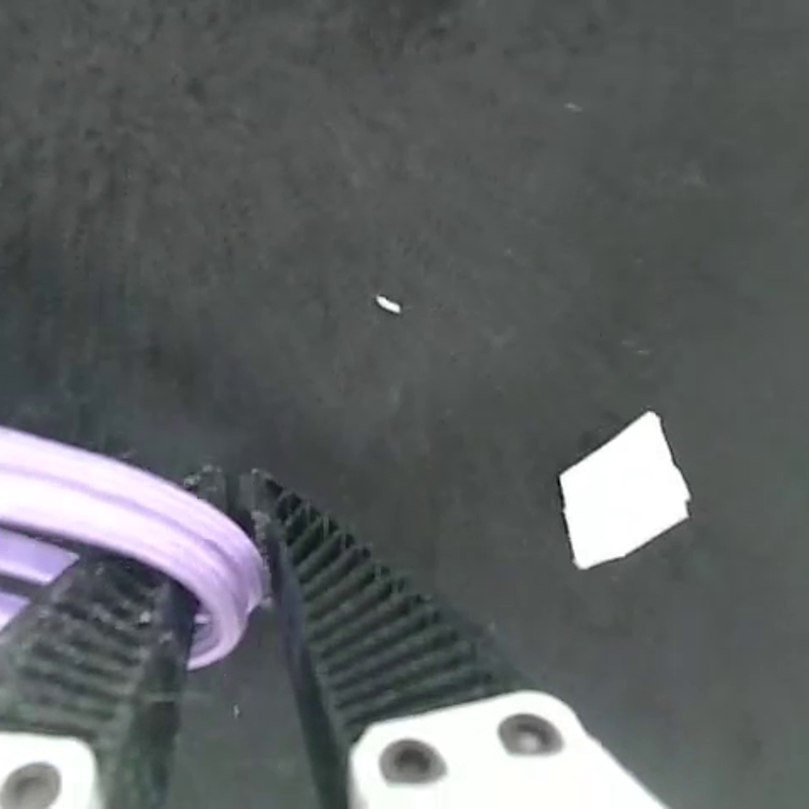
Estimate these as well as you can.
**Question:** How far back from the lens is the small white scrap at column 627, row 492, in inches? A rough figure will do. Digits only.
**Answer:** 6

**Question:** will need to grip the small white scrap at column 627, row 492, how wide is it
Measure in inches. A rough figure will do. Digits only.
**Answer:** 1

